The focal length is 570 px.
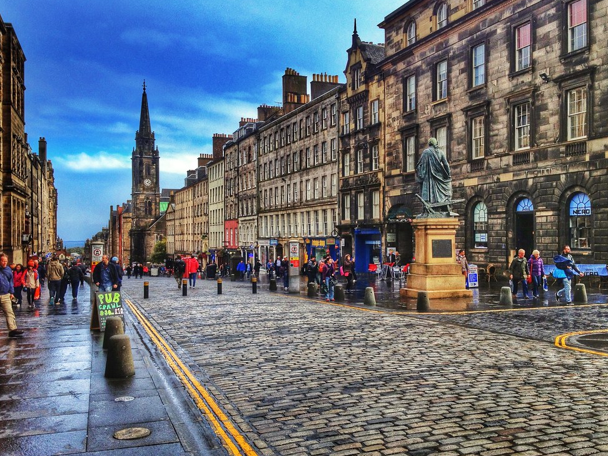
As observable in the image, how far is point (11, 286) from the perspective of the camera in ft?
43.1

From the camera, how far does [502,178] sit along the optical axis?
29.8 m

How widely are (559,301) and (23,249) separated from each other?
131 feet

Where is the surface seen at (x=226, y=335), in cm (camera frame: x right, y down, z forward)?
(-173, 241, 1280)

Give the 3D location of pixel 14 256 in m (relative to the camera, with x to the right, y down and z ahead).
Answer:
(-19.97, 1.98, 39.54)

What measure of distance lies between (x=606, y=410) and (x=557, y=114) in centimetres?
2302

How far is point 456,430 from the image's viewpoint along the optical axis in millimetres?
5791

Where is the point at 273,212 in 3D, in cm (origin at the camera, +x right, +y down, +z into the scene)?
(-347, -169, 6423)

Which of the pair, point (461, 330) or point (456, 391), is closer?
point (456, 391)

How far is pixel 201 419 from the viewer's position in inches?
250

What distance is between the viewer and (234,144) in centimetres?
7715

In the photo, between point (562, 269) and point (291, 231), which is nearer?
point (562, 269)

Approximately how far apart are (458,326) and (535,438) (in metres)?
8.01

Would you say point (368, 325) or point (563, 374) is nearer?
point (563, 374)

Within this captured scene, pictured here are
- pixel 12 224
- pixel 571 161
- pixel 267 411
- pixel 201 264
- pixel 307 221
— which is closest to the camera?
pixel 267 411

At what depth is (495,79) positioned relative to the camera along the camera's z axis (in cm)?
3050

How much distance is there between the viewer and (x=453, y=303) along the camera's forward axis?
1844 cm

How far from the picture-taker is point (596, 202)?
2440 centimetres

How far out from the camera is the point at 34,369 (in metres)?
9.13

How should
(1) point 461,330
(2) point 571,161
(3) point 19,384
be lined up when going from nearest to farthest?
(3) point 19,384, (1) point 461,330, (2) point 571,161

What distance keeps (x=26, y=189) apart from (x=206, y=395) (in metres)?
48.4

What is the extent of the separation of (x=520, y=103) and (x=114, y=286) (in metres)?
21.9

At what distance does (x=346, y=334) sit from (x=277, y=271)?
102ft
